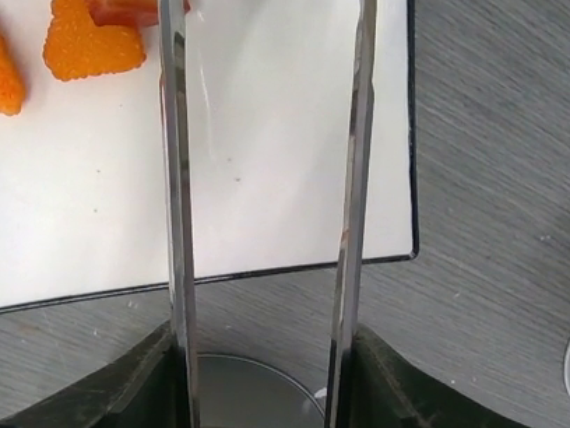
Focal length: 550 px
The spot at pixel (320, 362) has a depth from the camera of 0.266 m.
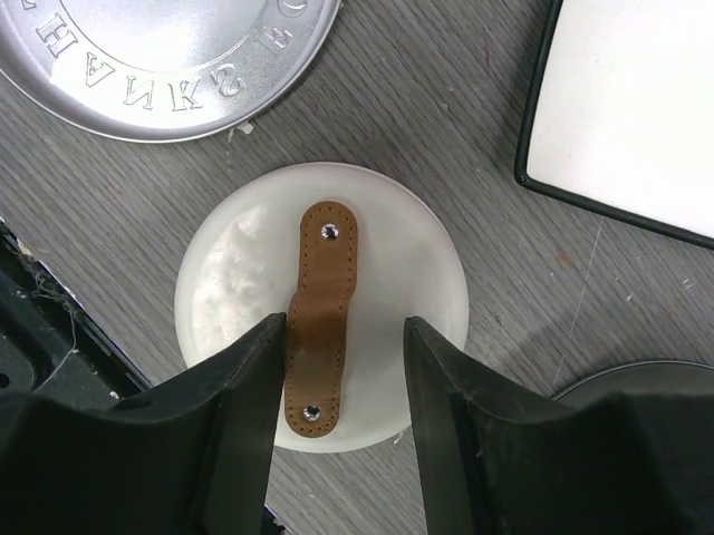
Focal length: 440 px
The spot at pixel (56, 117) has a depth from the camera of 0.165 m.
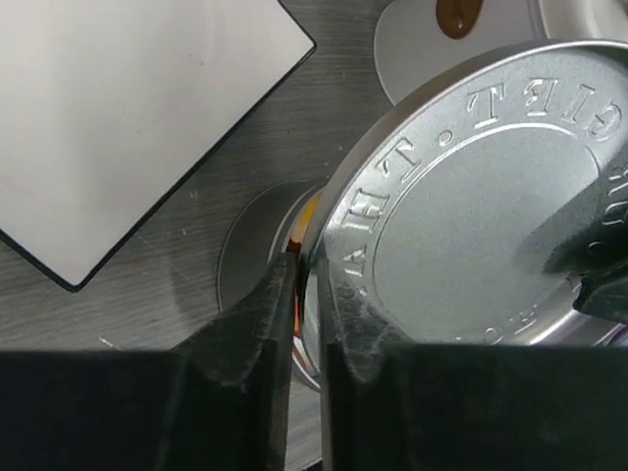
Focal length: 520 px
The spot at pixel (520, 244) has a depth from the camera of 0.178 m.
